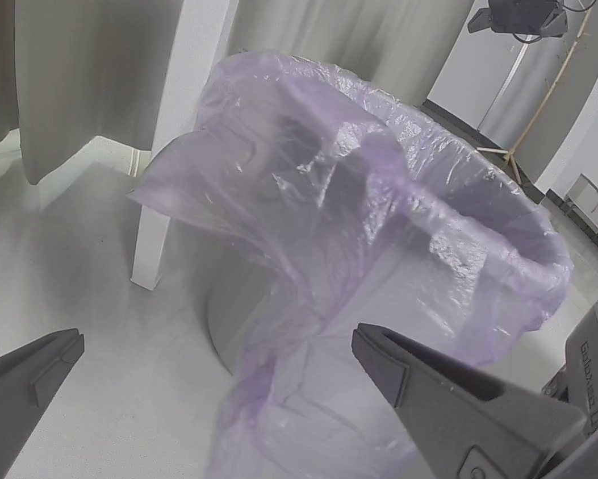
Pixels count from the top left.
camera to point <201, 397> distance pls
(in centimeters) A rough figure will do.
24 cm
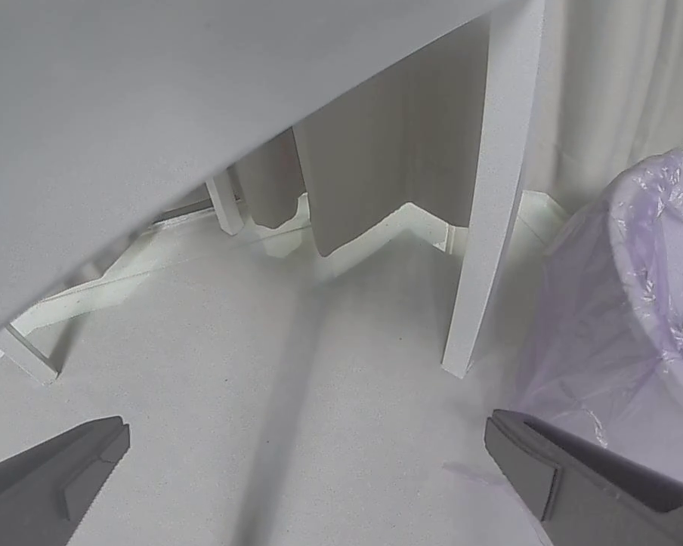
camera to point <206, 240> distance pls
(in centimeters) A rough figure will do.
58 cm
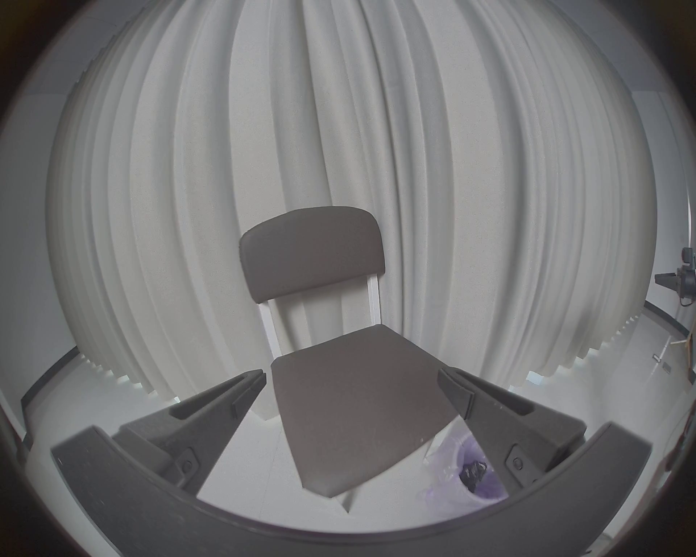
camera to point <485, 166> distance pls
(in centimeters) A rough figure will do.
37 cm
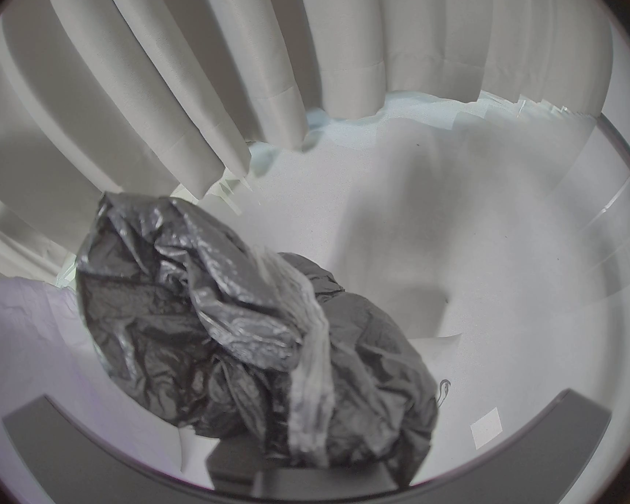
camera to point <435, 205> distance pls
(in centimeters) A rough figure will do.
20 cm
